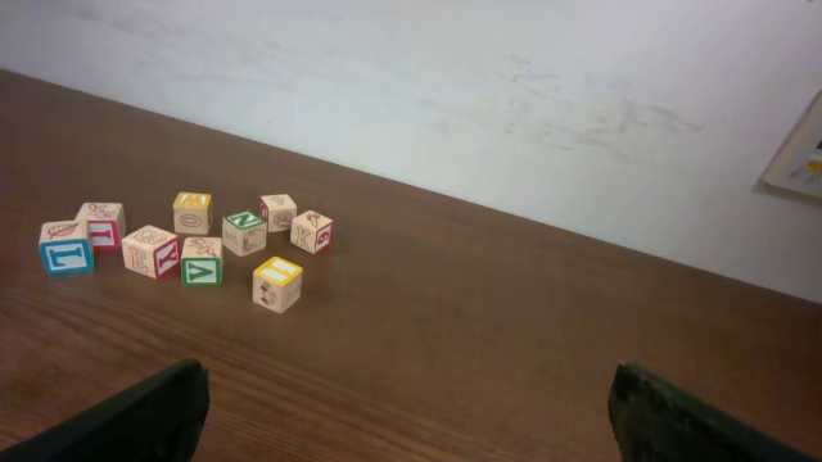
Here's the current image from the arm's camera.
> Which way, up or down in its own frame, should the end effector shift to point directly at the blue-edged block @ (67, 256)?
down
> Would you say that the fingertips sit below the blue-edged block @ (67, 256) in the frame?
yes
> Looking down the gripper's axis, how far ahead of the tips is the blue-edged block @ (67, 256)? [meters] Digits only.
0.215
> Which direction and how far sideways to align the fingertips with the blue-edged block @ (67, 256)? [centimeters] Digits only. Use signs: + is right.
-27.1
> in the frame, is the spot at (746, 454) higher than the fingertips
no
